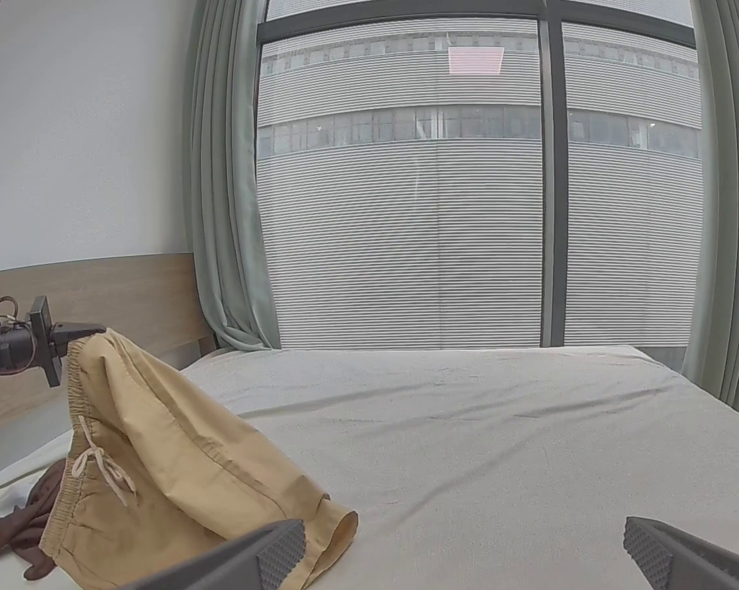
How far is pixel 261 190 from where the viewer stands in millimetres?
1699

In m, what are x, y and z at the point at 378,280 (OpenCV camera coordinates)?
(0.040, -0.066, 1.616)

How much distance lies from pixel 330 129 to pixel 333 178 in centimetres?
23.6

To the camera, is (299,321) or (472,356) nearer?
(472,356)

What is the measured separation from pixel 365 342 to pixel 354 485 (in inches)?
43.17

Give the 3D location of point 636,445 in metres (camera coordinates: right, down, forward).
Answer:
(0.533, 0.300, 0.513)

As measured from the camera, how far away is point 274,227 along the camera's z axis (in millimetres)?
1699

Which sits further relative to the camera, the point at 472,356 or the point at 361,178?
the point at 361,178

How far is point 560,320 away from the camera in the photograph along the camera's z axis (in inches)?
51.81

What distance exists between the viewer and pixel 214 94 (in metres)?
1.507

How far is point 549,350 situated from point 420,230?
0.778 m

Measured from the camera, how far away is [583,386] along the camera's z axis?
850mm

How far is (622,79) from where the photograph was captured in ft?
3.866

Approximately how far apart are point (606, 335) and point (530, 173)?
0.820m

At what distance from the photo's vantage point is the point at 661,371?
0.880 m

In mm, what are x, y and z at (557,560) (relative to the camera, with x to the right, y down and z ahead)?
(223, 338, 309)

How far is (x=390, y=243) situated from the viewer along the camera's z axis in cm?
159.2

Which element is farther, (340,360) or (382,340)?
(382,340)

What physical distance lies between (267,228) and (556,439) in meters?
1.543

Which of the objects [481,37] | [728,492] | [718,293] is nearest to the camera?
[728,492]

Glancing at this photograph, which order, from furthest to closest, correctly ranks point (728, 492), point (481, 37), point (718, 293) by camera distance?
point (481, 37)
point (718, 293)
point (728, 492)

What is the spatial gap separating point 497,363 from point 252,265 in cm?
114.8

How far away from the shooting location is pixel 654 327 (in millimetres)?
1200
